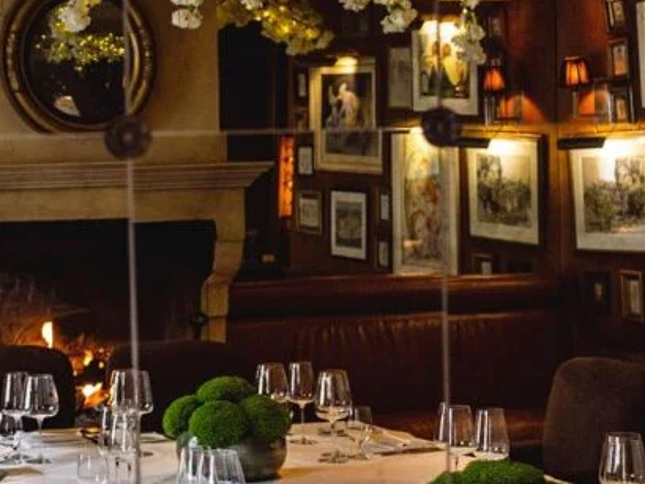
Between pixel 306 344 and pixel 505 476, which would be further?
pixel 306 344

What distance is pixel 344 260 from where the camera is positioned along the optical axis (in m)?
7.84

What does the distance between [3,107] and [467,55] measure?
2.23 meters

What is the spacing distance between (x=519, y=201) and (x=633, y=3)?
122cm

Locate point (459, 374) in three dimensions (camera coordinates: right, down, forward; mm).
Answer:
(583, 564, 7028)

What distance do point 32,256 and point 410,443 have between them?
9.47ft

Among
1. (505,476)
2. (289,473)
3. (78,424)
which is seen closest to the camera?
(505,476)

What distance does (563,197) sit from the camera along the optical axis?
7.55m

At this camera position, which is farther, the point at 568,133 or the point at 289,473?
the point at 568,133

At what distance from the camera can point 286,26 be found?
25.2 ft

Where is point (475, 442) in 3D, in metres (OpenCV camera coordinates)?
(0.34, 0.45, 3.69)

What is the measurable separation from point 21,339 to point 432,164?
2.14 meters

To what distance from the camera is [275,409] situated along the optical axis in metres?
3.92

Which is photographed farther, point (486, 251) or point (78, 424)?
point (486, 251)

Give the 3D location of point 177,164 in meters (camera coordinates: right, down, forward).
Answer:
(-0.62, -0.33, 6.92)

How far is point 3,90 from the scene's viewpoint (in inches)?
261

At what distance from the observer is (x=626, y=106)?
6982mm

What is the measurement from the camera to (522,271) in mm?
7747

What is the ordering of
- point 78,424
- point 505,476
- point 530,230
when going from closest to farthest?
point 505,476 < point 78,424 < point 530,230

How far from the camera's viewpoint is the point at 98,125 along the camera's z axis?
7036 millimetres

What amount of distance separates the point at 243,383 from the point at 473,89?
4.07 m

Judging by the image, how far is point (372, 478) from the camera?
13.2 feet

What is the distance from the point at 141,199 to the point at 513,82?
1886 mm
